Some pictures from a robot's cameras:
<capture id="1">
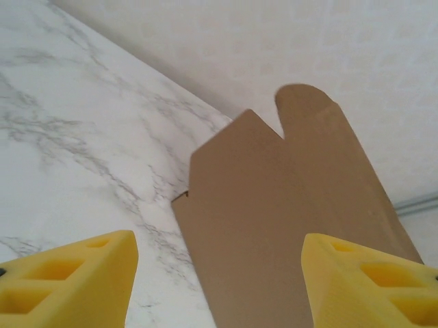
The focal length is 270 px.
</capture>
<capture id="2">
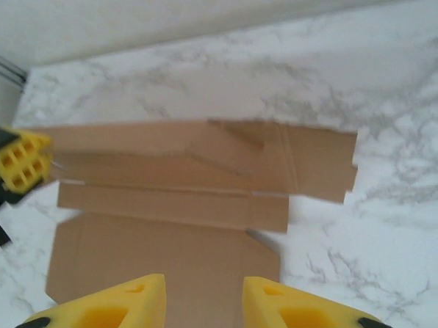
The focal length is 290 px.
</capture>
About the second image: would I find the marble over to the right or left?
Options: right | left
right

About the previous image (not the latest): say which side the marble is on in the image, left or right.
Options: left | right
left

